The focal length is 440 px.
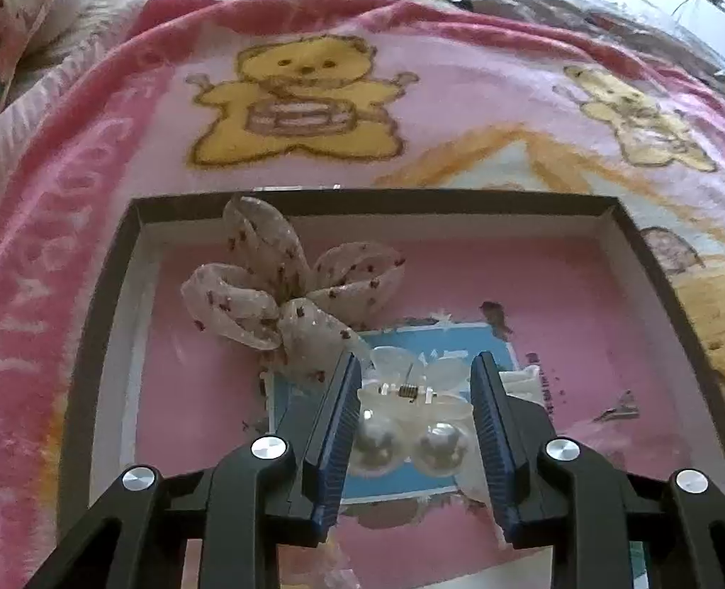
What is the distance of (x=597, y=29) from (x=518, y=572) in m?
0.761

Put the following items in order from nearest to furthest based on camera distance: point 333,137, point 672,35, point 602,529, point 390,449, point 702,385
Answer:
point 602,529, point 390,449, point 702,385, point 333,137, point 672,35

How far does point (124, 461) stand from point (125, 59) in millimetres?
362

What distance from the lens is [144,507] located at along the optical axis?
63 mm

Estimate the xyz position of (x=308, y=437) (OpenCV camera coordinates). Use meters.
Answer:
(-0.012, 0.030, 0.087)

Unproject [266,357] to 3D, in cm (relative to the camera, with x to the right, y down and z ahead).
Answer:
(-4.5, 3.0, 20.1)

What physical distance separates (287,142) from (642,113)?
1.357 feet

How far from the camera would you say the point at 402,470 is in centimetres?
17.9

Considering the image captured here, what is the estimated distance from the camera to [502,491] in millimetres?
74

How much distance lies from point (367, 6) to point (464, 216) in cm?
35.7

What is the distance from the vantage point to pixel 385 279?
215mm

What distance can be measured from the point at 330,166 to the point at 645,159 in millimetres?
309

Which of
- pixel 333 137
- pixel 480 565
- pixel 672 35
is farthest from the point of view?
pixel 672 35

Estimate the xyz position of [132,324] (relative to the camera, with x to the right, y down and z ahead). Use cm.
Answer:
(-11.9, 1.7, 20.2)

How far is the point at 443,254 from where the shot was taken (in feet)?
0.813

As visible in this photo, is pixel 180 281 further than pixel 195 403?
Yes

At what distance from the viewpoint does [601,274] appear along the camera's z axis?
0.828ft

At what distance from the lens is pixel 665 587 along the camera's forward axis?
0.151 feet

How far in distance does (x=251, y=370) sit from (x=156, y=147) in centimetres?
19.5

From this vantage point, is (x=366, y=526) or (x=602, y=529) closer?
(x=602, y=529)

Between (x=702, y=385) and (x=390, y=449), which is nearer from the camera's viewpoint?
(x=390, y=449)

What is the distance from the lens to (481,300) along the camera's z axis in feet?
0.767

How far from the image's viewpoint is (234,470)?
7.3cm
